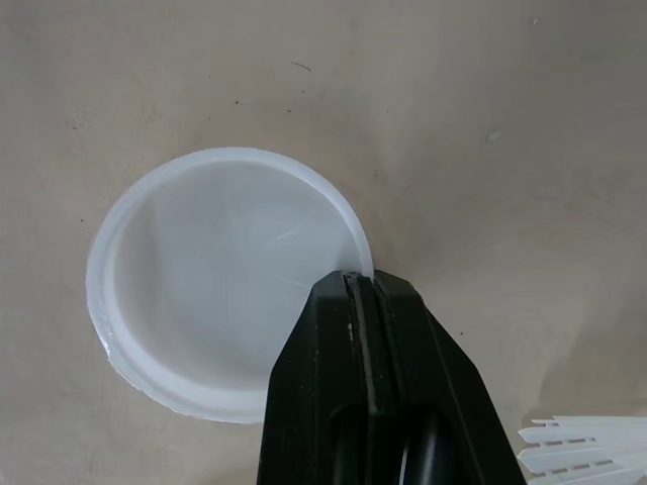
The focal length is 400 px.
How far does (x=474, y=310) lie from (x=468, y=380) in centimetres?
5.1

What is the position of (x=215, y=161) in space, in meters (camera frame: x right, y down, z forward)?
(-0.025, -0.019, 0.088)

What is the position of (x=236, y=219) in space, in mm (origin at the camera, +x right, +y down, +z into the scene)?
(-22, -6, 96)

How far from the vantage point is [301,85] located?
9.2cm

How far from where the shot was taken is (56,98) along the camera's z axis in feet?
0.30

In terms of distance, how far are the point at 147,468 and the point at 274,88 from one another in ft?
0.37

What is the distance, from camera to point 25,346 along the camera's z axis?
0.10 meters

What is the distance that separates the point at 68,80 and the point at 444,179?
0.305 ft

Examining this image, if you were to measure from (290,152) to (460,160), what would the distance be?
0.139 ft

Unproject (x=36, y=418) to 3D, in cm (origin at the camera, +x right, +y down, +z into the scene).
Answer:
(-8.4, 5.0, 11.2)

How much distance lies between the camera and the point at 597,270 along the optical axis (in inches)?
4.27

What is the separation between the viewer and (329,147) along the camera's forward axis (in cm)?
9.5

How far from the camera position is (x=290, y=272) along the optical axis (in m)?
0.10

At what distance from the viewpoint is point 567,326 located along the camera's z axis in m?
0.11

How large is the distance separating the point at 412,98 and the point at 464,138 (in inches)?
0.65

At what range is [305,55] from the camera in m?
0.09

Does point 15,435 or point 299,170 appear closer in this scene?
point 299,170

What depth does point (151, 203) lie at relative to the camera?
0.09 meters

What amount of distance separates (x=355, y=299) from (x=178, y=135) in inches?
2.26
